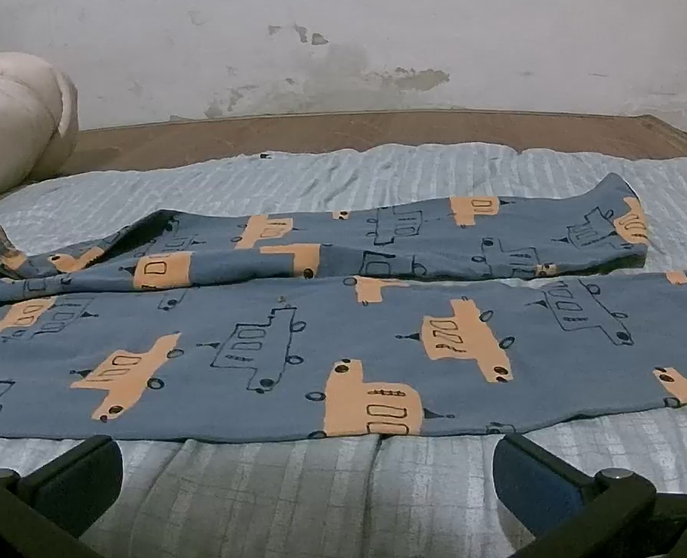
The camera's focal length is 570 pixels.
### Length of the straight line joining the spot at [463, 76] and the spot at [359, 188]?
A: 61.8 cm
B: 163.0 cm
C: 100.3 cm
D: 38.0 cm
C

### Is the spot at [543, 57] set back farther from the camera than the spot at [47, 219]?
A: No
B: Yes
B

### How far from the camera would you say the spot at [336, 531] is?
A: 18.2 cm
B: 30.4 cm
C: 6.5 cm
D: 10.9 cm
A

### Compute the depth of the spot at [365, 467] in camera coordinates.
A: 20.2 cm
B: 55.0 cm
C: 33.4 cm
A

### Compare the spot at [450, 73] with the spot at [359, 188]: which one is closer to the camera?
A: the spot at [359, 188]
B: the spot at [450, 73]
A

### i need the depth for the spot at [463, 76]
A: 145.6 cm
B: 230.4 cm
A

### how far between the spot at [450, 73] and the spot at [47, 219]
A: 203.2 cm
B: 115.2 cm
C: 37.0 cm
D: 65.3 cm
B

